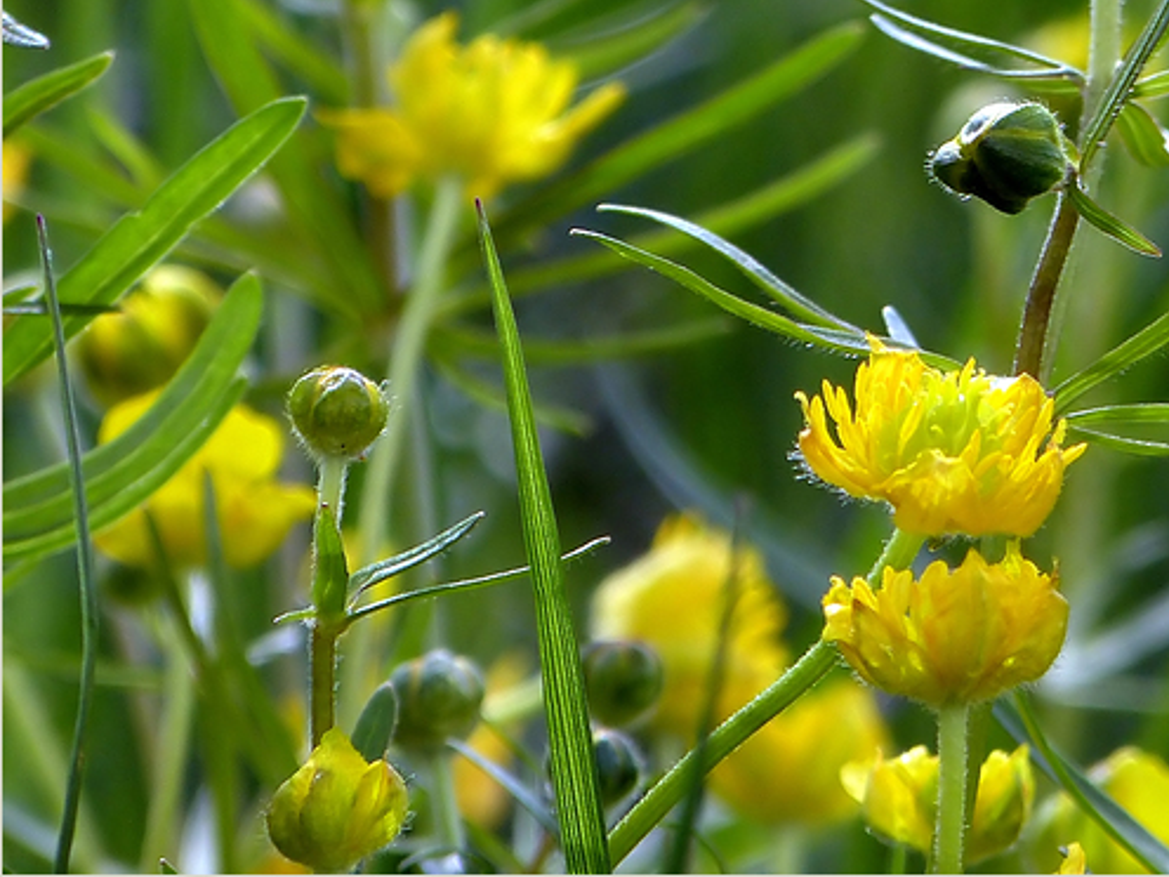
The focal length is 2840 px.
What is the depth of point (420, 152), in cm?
23.3
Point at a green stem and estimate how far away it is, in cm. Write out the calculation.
Pixel: (745, 720)
Edge pixels: (611, 866), (920, 536)
Apparent span = √((920 − 611)² + (866 − 536)²) = 452 px
Actual span ≈ 2.5 cm
Depth = focal length × actual span ÷ apparent span = 2840 × 2.5 ÷ 452 = 15.7 cm
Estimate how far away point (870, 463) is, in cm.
15.7
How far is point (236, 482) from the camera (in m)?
0.219
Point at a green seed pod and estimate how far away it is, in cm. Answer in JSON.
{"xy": [1005, 156], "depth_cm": 16.0}
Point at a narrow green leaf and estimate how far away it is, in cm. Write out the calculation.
Pixel: (547, 602)
Edge pixels: (481, 206), (590, 871)
Apparent span = √((590 − 481)² + (871 − 206)²) = 674 px
Actual span ≈ 3.8 cm
Depth = focal length × actual span ÷ apparent span = 2840 × 3.8 ÷ 674 = 16.0 cm
